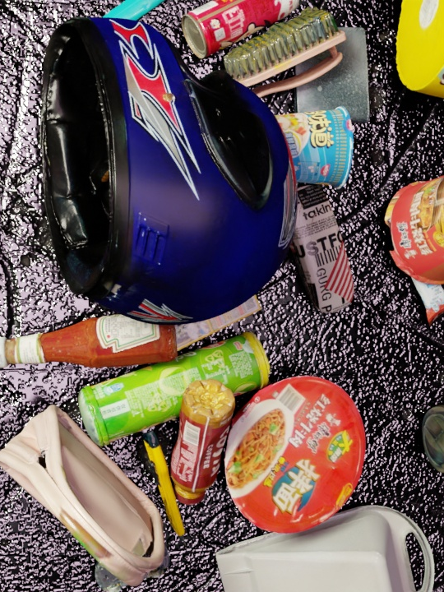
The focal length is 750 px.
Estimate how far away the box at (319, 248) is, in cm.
93.4
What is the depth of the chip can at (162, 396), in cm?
88.3
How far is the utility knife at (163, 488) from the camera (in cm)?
89.4
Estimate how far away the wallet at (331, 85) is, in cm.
93.7
